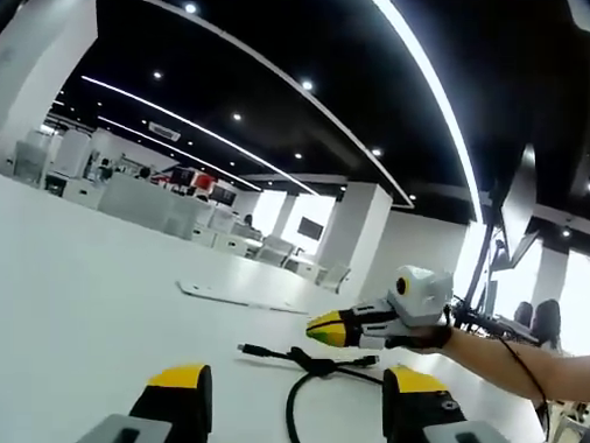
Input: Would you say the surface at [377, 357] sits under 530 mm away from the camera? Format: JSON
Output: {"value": true}
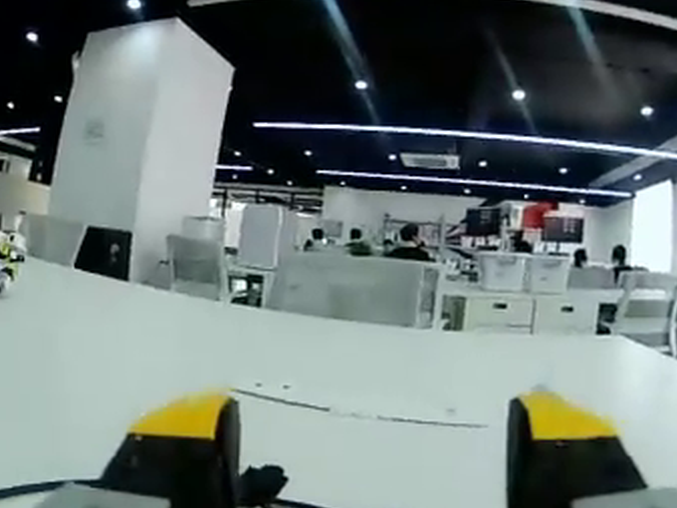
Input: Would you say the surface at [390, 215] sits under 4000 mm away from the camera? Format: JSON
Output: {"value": false}
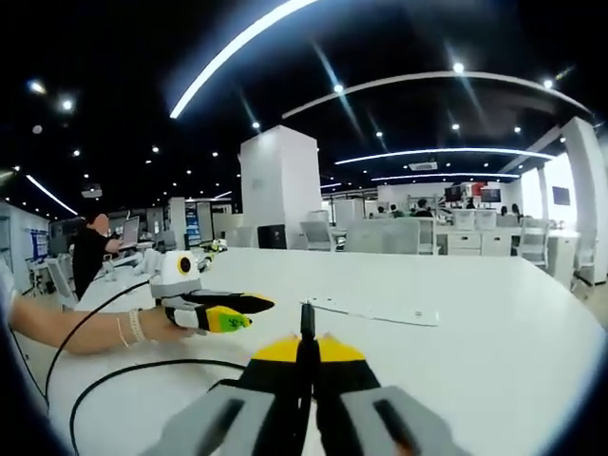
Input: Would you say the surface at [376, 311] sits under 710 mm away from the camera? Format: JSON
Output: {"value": true}
